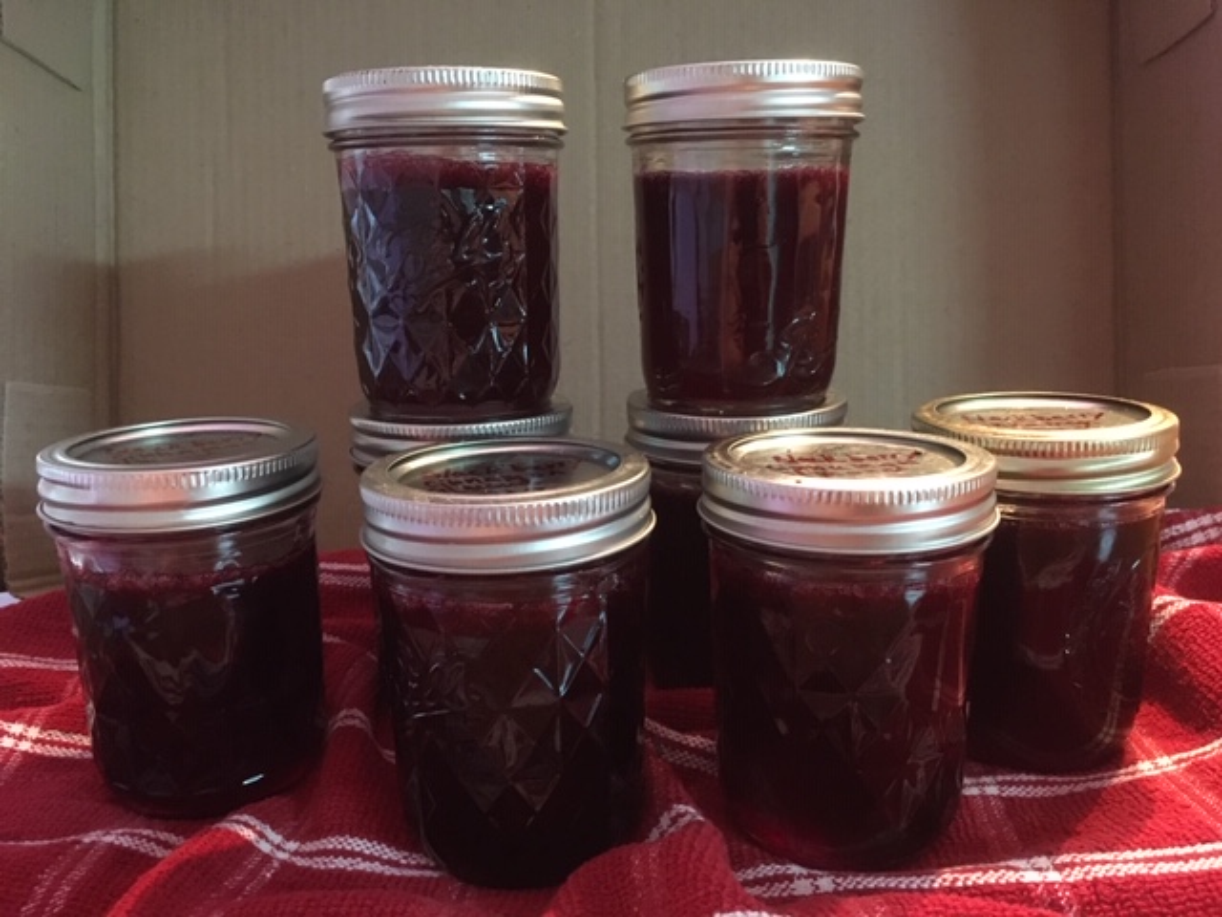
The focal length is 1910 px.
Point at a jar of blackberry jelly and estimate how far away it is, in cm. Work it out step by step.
Location: (514, 648)
Endpoints: (503, 442), (526, 885)
Span in pixels = √((526 − 503)² + (885 − 442)²) = 444 px
True span ≈ 10.9 cm
Depth = focal length × true span ÷ span in pixels = 1910 × 10.9 ÷ 444 = 46.9 cm
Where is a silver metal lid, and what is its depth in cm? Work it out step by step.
Location: (848, 490)
Endpoints: (703, 486), (993, 497)
Span in pixels = √((993 − 703)² + (497 − 486)²) = 290 px
True span ≈ 7.0 cm
Depth = focal length × true span ÷ span in pixels = 1910 × 7.0 ÷ 290 = 46.1 cm
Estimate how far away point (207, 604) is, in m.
0.495
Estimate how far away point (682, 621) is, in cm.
56.5
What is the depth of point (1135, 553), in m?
0.508
